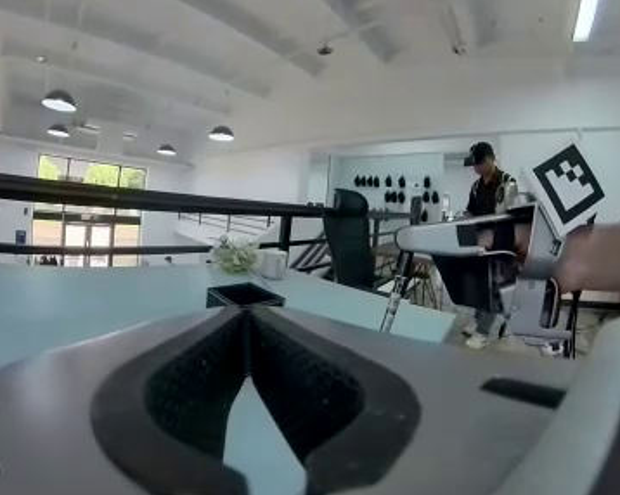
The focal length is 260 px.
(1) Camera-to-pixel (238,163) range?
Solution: 6.34 m
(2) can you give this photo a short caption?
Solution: a robot gripper's view over a pale table in a bright, high-ceilinged workspace.
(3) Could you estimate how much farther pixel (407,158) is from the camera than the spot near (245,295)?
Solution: 5.57 m
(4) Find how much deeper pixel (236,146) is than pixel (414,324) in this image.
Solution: 5.59 m
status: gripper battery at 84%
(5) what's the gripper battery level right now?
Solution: the gripper battery is at 84%.
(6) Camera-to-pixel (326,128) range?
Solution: 5.40 m
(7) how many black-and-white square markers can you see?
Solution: just one
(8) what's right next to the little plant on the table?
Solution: a white cup
